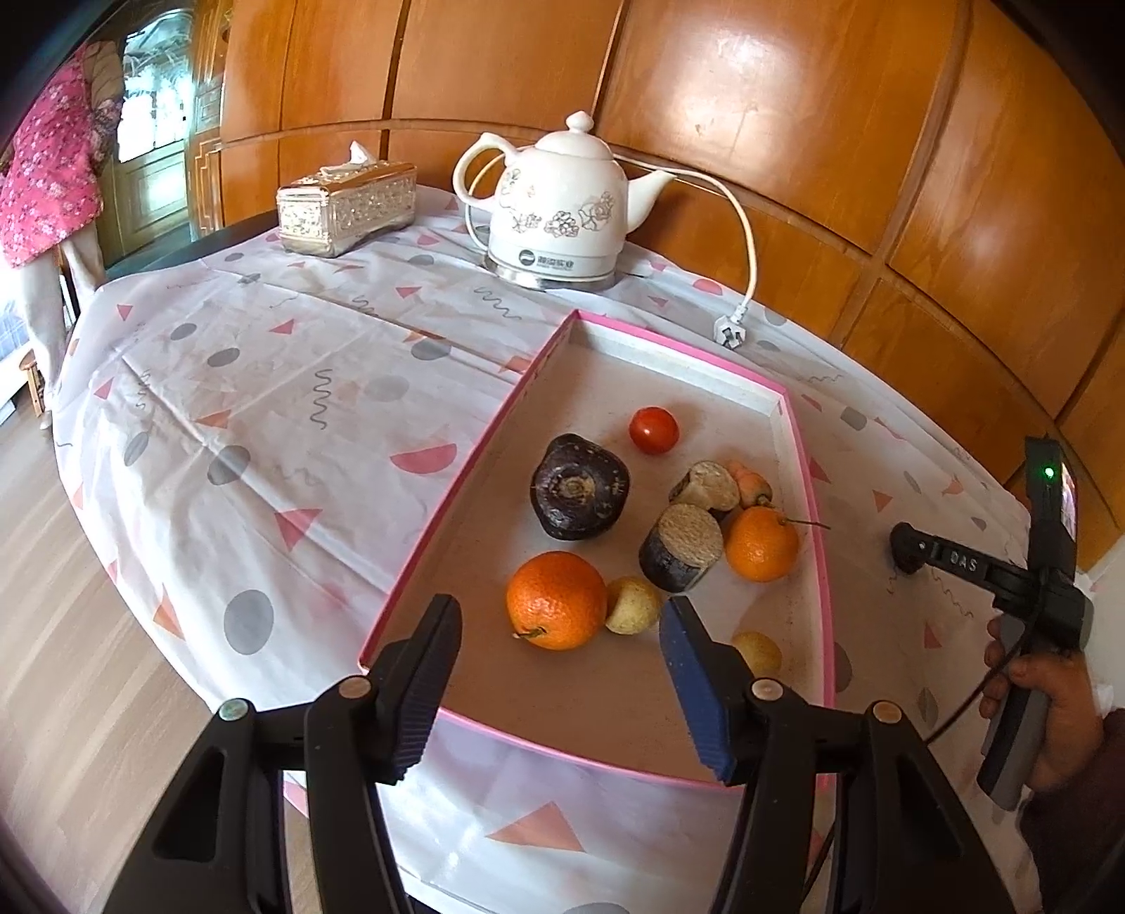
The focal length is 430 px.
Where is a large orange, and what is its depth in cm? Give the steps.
Pixel: (556, 595)
Edges: (506, 600), (607, 600)
Size in the image = 607 − 506 = 101 px
Physical size ≈ 3.7 cm
Depth = focal length × physical size / size in the image = 430 × 3.7 / 101 = 15.8 cm
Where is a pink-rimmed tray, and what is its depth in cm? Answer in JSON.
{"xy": [603, 706], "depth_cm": 15.9}
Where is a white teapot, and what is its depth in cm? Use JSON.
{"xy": [564, 207], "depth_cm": 34.6}
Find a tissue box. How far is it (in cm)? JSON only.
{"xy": [334, 207], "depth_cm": 37.3}
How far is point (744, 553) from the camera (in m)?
0.199
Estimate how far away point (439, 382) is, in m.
0.279
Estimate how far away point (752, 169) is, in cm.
35.7
